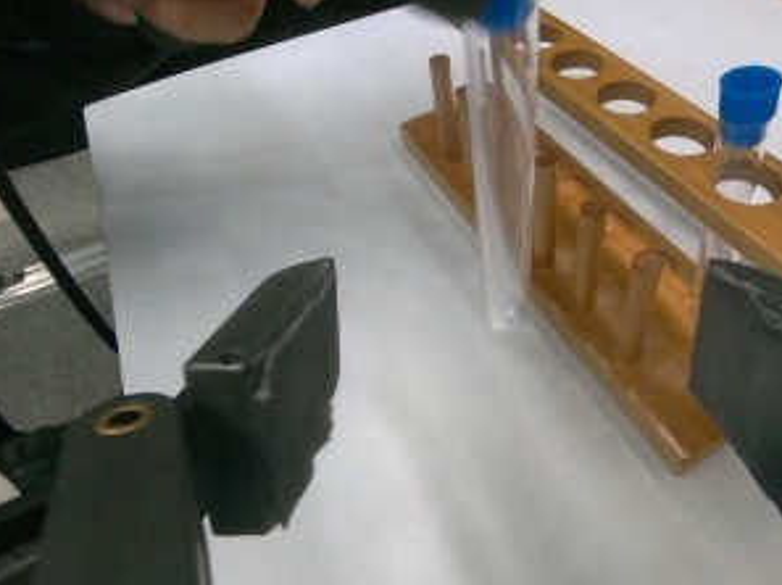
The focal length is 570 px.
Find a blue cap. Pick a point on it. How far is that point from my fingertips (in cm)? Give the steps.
Where the fingertips would meet: at (505, 301), depth ≈ 11.2 cm
Blue cap: at (749, 83), depth ≈ 16.2 cm
Ahead = object depth - fingertip depth = 16.2 - 11.2 = 5.0 cm
Right of the fingertips ≈ 7.4 cm
Down from the fingertips ≈ -5.9 cm
Straight-line distance = sqrt(ahead^2 + right^2 + down^2) = sqrt(5.0^2 + 7.4^2 + (-5.9)^2) = 10.7 cm
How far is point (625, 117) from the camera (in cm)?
21.6
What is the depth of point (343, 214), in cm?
31.9
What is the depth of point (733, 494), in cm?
20.5
